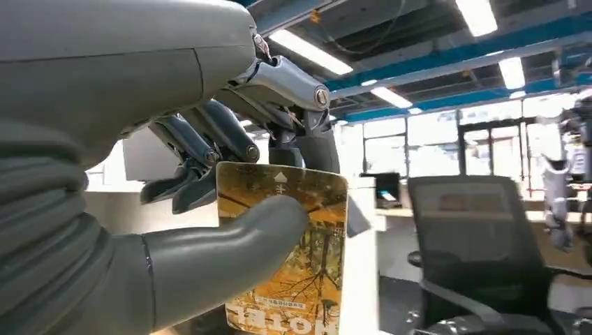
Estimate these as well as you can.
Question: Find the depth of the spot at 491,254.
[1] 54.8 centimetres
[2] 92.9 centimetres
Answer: [2] 92.9 centimetres

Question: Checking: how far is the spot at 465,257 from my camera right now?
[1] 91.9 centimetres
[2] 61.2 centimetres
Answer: [1] 91.9 centimetres

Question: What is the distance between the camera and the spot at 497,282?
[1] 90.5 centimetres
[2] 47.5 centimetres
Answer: [1] 90.5 centimetres

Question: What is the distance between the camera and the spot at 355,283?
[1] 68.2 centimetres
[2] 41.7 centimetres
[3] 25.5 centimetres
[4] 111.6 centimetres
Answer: [2] 41.7 centimetres

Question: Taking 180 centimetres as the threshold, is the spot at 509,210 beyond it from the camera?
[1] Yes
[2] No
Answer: [2] No

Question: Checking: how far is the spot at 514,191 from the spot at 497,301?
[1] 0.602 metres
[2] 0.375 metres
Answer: [2] 0.375 metres

